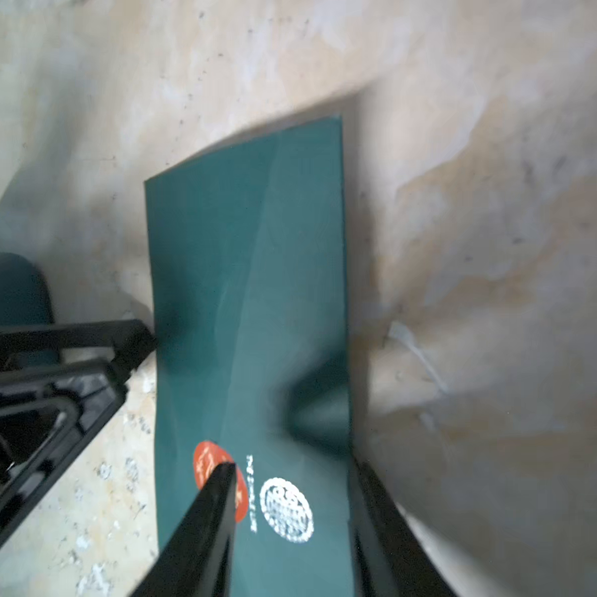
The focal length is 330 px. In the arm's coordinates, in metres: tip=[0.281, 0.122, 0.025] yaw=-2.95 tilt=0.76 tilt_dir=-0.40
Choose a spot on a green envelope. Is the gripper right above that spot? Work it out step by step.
Green envelope: at (244, 210)
Going straight down, the gripper lands at: (304, 463)
Offset right in the image ≈ -0.023 m
Offset up in the image ≈ 0.075 m
Image right, in the arm's axes = (cos(yaw), sin(yaw)) = (cos(-2.95), sin(-2.95)) = (-0.982, -0.190)
Image up, in the arm's axes = (-sin(yaw), cos(yaw)) = (0.190, -0.982)
Move = offset right × image right + offset up × image up = -0.023 × (-0.982, -0.190) + 0.075 × (0.190, -0.982) = (0.037, -0.069) m
New position = tip + move = (0.281, 0.122) + (0.037, -0.069) = (0.318, 0.053) m
Distance to move = √(0.037² + (-0.069)²) = 0.078 m
Lined up (within 0.02 m)? 0.078 ≥ 0.02, so no
